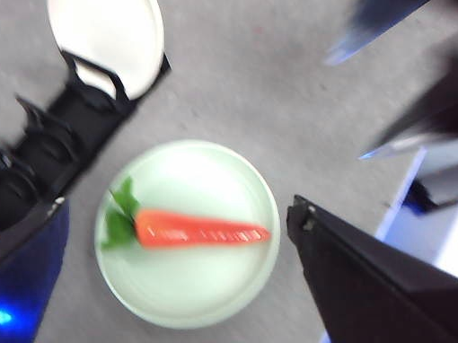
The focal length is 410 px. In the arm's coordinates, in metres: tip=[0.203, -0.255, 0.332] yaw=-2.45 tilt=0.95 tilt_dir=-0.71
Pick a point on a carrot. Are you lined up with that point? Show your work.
Carrot: pixel (158, 228)
Spot straight below the gripper: (258, 331)
Error right in the picture ≈ -0.091 m
Error up in the picture ≈ 0.095 m
Picture right, in the arm's axes = (cos(yaw), sin(yaw)) = (cos(-2.45), sin(-2.45)) = (-0.770, -0.638)
Picture up, in the arm's axes = (-sin(yaw), cos(yaw)) = (0.638, -0.770)
Move = error right × picture right + error up × picture up = -0.091 × (-0.770, -0.638) + 0.095 × (0.638, -0.770) = (0.131, -0.015) m
Goal = tip + move = (0.203, -0.255) + (0.131, -0.015) = (0.334, -0.270) m
Length of the move = √(0.131² + (-0.015)²) = 0.132 m
Lined up (within 0.02 m)? 0.132 ≥ 0.02, so no
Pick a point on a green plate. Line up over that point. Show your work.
Green plate: pixel (192, 286)
Spot straight below the gripper: (258, 331)
Error right in the picture ≈ -0.063 m
Error up in the picture ≈ 0.043 m
Picture right, in the arm's axes = (cos(yaw), sin(yaw)) = (cos(-2.45), sin(-2.45)) = (-0.770, -0.638)
Picture up, in the arm's axes = (-sin(yaw), cos(yaw)) = (0.638, -0.770)
Move = error right × picture right + error up × picture up = -0.063 × (-0.770, -0.638) + 0.043 × (0.638, -0.770) = (0.076, 0.007) m
Goal = tip + move = (0.203, -0.255) + (0.076, 0.007) = (0.279, -0.248) m
Length of the move = √(0.076² + 0.007²) = 0.076 m
Lined up to begin with (within 0.02 m)? 0.076 ≥ 0.02, so no
